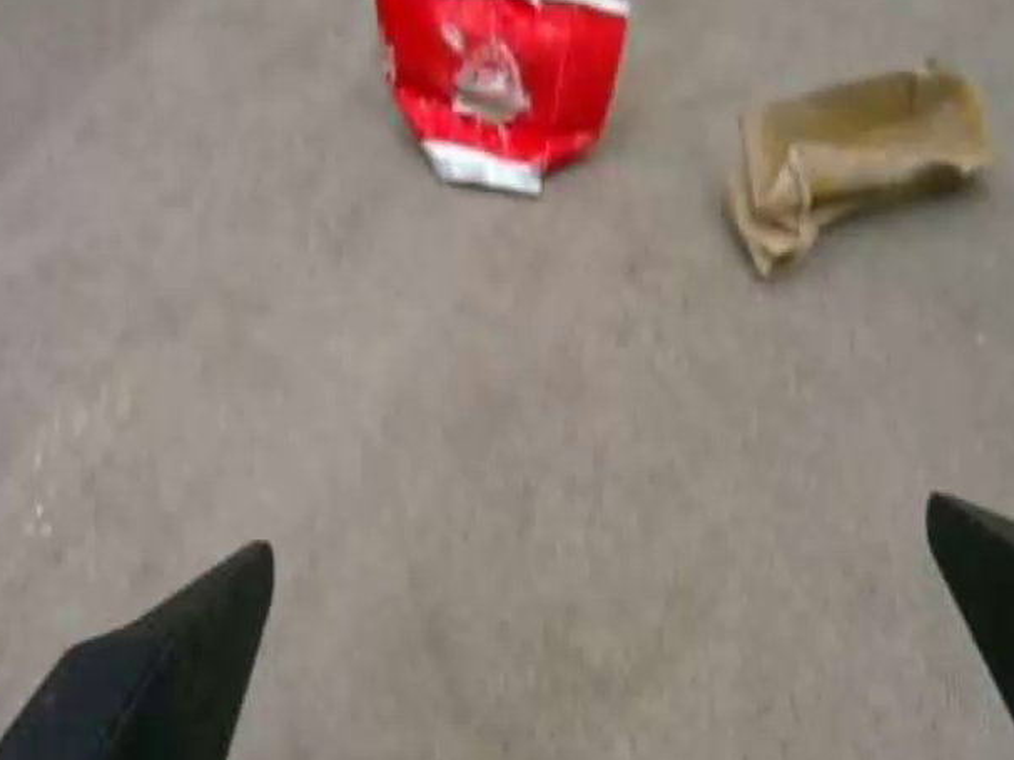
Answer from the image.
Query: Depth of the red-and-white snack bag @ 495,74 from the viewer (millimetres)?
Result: about 528 mm
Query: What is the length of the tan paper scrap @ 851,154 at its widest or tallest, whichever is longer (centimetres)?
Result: about 17.1 cm
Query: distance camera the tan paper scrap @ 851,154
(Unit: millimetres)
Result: about 492 mm
